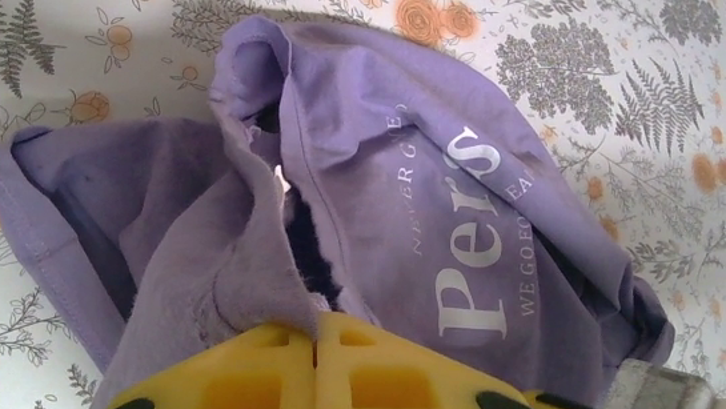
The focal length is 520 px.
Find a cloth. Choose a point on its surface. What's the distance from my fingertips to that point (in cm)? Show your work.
Where the fingertips would meet: at (314, 337), depth: about 9.4 cm
Cloth: at (454, 240), depth: about 30.1 cm
Ahead = object depth - fingertip depth = 30.1 - 9.4 = 20.7 cm
Right of the fingertips: about 8.6 cm
Down from the fingertips: about 2.0 cm
Distance = sqrt(ahead^2 + right^2 + down^2) = sqrt(20.7^2 + 8.6^2 + 2.0^2) = 22.5 cm
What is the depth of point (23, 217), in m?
0.233
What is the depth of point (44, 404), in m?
0.236
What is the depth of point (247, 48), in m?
0.274
